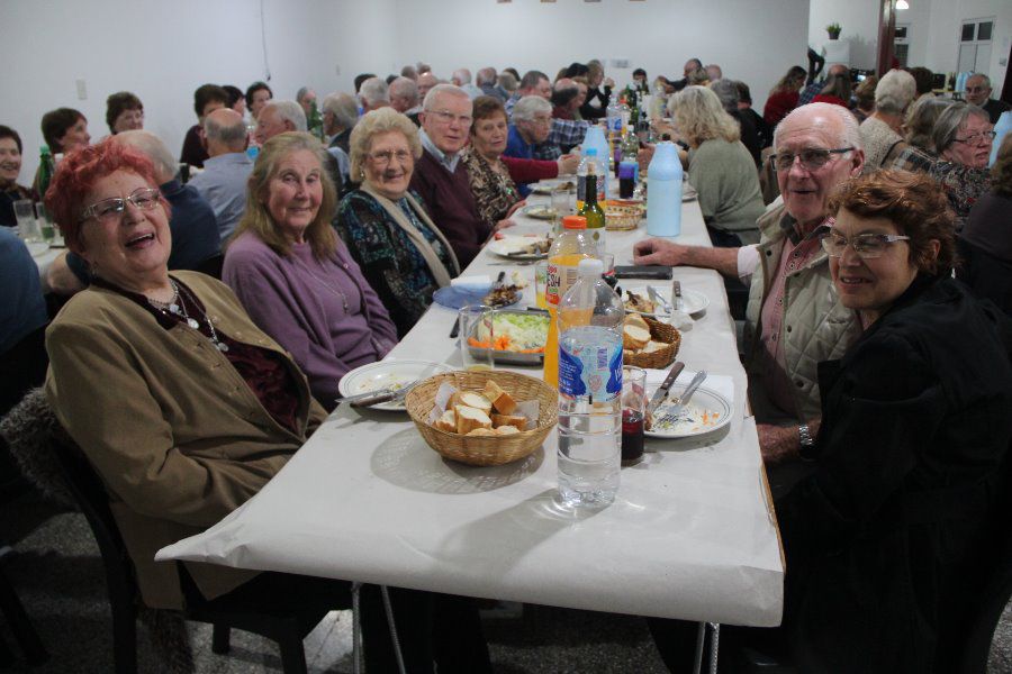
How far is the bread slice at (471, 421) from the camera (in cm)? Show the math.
Endpoints: (455, 420), (491, 420)
Physical size ≈ 5.7 cm
Size in pixels = 491 − 455 = 36 px
Focal length ≈ 770 px
Depth = focal length × physical size ÷ size in pixels = 770 × 5.7 ÷ 36 = 121.9 cm
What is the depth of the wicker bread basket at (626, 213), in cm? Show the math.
Endpoints: (604, 214), (644, 214)
Physical size ≈ 15.7 cm
Size in pixels = 644 − 604 = 40 px
Depth = focal length × physical size ÷ size in pixels = 770 × 15.7 ÷ 40 = 302.2 cm
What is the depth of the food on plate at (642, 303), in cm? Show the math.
Endpoints: (624, 300), (655, 308)
Physical size ≈ 7.8 cm
Size in pixels = √((655 − 624)² + (308 − 300)²) = 32 px
Depth = focal length × physical size ÷ size in pixels = 770 × 7.8 ÷ 32 = 187.7 cm
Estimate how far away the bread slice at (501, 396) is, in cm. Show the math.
Endpoints: (484, 387), (513, 412)
Physical size ≈ 6.3 cm
Size in pixels = √((513 − 484)² + (412 − 387)²) = 38 px
Depth = focal length × physical size ÷ size in pixels = 770 × 6.3 ÷ 38 = 127.7 cm
